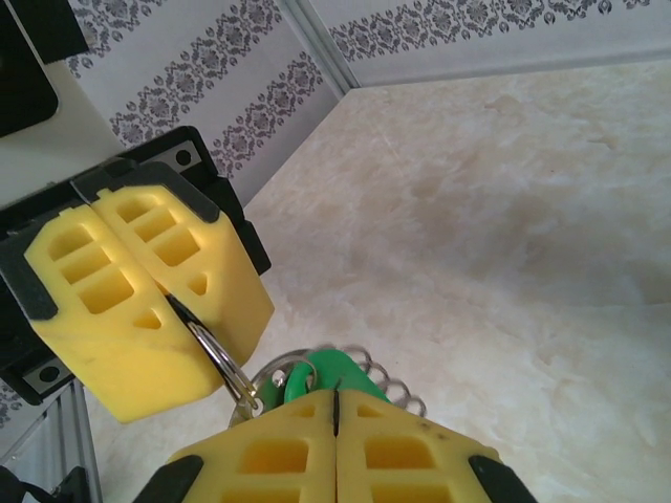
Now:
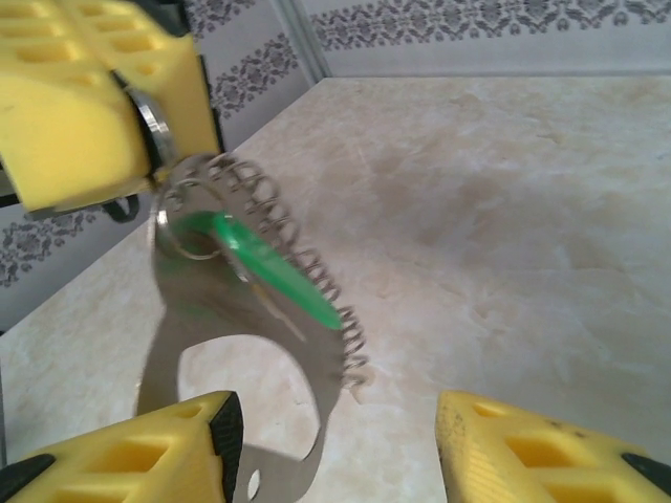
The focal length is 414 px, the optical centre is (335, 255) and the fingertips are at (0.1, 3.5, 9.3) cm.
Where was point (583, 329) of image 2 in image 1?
[665, 378]
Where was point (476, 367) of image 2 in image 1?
[545, 423]
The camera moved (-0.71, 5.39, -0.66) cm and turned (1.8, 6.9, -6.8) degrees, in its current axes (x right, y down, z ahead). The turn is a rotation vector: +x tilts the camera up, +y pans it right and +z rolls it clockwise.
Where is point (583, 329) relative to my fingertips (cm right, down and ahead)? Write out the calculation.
In image 1: (665, 378)
Lens distortion: small
Without the rotation = (665, 378) rotated by (-1.8, -6.9, 6.8) degrees = (577, 415)
Parallax in y = 415 - 329 = 86 px
Pixels from centre = 415 - 255 = 160 px
Depth = (focal length * move down - pixels from centre * move ahead) / parallax = (414 * 5.39 - 160 * (-0.66)) / 86 = (2231.46 - (-105.6)) / 86 = 2337.06 / 86 = 27.2 cm
Right of the camera ~ 16.5 cm
Down from the camera ~ 4.9 cm
Offset = (right, down, depth) - fingertips = (16.5, 4.9, 27.2) - (0.1, 3.5, 9.3) = (16.4, 1.4, 17.9) cm
Between the fingers? no
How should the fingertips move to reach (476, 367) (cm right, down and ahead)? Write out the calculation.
In image 1: (545, 423)
Lens distortion: small
Without the rotation = (545, 423) rotated by (-1.8, -6.9, 6.8) degrees = (467, 450)
Parallax in y = 450 - 367 = 83 px
Pixels from centre = 450 - 255 = 195 px
Depth = (focal length * move down - pixels from centre * move ahead) / parallax = (414 * 5.39 - 195 * (-0.66)) / 83 = (2231.46 - (-128.7)) / 83 = 2360.16 / 83 = 28.4 cm
Right of the camera = (x - centre x) * depth / focal length = (476 - 335) * 28.4 / 414 = 9.7 cm
Down from the camera = (y - centre y) * depth / focal length = (367 - 255) * 28.4 / 414 = 7.7 cm
Offset = (right, down, depth) - fingertips = (9.7, 7.7, 28.4) - (0.1, 3.5, 9.3) = (9.6, 4.2, 19.1) cm
Between the fingers? no
